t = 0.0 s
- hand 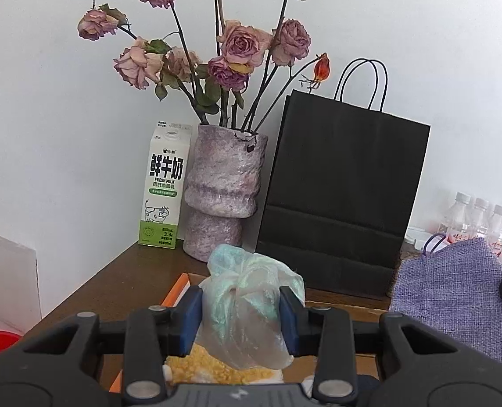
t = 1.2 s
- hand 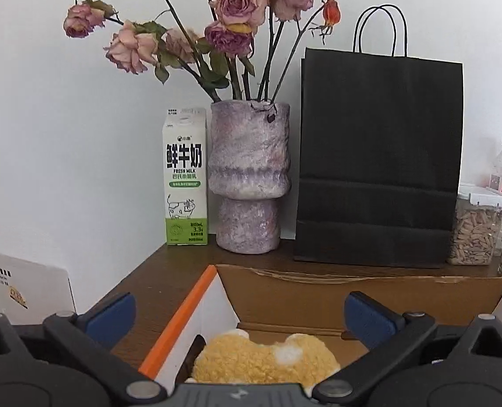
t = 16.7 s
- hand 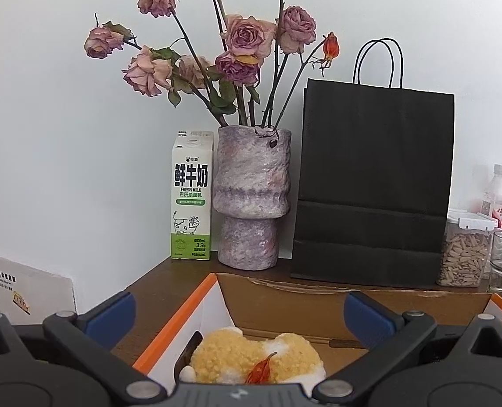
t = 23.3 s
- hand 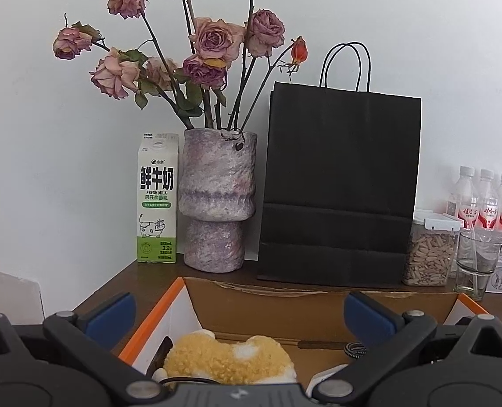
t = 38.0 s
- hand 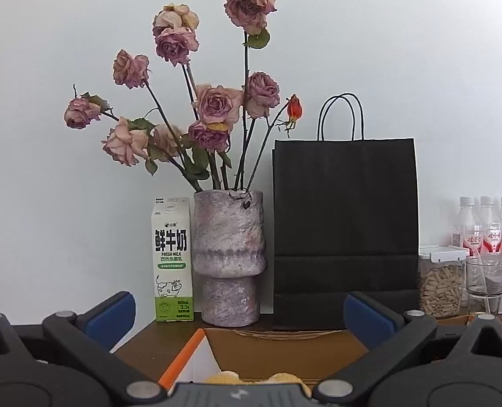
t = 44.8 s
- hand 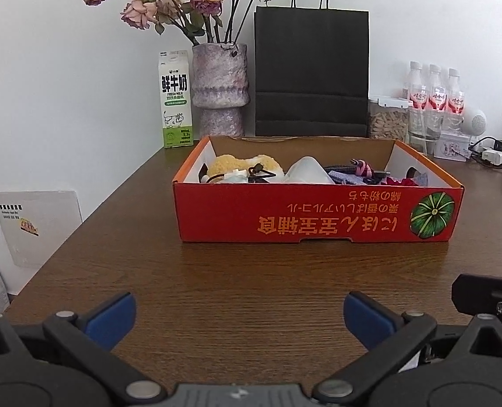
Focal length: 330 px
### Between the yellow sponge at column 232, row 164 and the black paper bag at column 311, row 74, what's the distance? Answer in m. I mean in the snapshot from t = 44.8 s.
0.373 m

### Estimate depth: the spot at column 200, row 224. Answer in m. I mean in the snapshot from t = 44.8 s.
0.351 m

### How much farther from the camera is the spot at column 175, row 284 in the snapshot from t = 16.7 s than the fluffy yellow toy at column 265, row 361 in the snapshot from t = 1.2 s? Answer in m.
0.286 m

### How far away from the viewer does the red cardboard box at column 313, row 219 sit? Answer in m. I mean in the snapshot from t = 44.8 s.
0.341 m

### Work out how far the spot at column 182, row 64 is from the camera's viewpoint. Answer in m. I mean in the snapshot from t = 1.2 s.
0.447 m

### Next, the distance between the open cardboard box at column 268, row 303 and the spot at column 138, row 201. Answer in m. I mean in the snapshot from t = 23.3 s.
0.328 m

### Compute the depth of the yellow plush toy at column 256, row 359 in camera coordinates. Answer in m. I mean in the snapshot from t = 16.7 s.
0.222 m

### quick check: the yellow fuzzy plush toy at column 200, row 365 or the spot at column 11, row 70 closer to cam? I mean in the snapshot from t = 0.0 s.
the yellow fuzzy plush toy at column 200, row 365

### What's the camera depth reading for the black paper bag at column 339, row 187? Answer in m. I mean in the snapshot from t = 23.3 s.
0.520 m

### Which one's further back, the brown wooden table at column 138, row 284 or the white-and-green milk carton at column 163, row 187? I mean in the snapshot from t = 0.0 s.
the white-and-green milk carton

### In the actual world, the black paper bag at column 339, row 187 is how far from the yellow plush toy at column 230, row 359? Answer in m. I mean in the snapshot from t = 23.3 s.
0.364 m

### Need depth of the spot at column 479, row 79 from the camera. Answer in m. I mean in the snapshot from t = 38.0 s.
0.614 m

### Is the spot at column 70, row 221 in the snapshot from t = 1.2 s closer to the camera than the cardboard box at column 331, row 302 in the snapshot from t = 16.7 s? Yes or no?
no

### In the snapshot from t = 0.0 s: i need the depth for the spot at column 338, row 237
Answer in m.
0.555 m

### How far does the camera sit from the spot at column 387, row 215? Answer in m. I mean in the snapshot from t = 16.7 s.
0.497 m

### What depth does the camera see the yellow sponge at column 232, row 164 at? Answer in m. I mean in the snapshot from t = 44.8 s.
0.438 m

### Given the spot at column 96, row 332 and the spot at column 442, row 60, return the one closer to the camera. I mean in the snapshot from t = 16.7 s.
the spot at column 96, row 332

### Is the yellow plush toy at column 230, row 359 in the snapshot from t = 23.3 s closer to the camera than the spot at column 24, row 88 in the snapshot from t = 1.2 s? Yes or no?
yes

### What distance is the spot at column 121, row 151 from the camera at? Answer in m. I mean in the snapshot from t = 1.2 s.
0.652 m

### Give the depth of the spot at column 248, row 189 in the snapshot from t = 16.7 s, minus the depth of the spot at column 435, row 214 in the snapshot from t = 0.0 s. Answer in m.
-0.116 m

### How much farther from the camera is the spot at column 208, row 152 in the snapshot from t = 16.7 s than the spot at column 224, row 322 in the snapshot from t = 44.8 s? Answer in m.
0.317 m

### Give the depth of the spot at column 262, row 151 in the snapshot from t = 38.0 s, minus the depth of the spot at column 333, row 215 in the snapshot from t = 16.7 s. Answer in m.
0.136 m

